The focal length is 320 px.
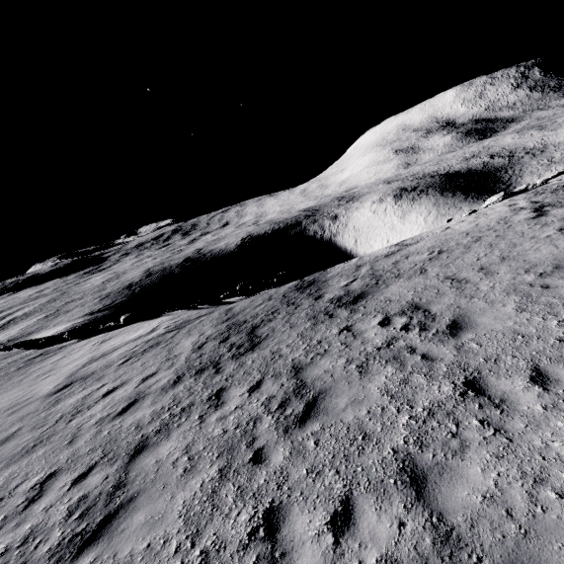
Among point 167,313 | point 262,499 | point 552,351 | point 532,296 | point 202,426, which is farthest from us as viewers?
point 167,313

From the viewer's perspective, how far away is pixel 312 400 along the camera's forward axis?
669cm

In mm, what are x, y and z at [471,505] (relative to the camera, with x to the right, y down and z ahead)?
(2342, 2766, 3759)

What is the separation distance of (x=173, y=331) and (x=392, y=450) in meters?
12.6

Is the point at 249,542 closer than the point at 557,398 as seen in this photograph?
Yes

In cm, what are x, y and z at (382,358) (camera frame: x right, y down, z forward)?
(239, 182, 737)

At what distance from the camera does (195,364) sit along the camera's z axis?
10.4m

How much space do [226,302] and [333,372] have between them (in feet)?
46.6

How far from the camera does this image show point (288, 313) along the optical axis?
40.2ft

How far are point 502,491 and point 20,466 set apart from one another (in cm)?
1042

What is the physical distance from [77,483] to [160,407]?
7.69 feet

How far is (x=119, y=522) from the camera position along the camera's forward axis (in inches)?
205

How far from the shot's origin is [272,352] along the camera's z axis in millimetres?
9522

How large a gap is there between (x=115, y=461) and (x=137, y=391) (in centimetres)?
321

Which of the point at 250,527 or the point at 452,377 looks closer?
the point at 250,527

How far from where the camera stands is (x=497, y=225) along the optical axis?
14633 mm

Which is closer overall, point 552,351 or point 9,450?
point 552,351

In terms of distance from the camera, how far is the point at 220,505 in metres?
4.90

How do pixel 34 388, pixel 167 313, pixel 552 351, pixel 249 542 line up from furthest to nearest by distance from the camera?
1. pixel 167 313
2. pixel 34 388
3. pixel 552 351
4. pixel 249 542

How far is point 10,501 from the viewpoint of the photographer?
668 centimetres

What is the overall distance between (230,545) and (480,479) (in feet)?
11.4

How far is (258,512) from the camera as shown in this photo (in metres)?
4.58

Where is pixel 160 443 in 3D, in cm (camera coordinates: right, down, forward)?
(-272, 363, 696)
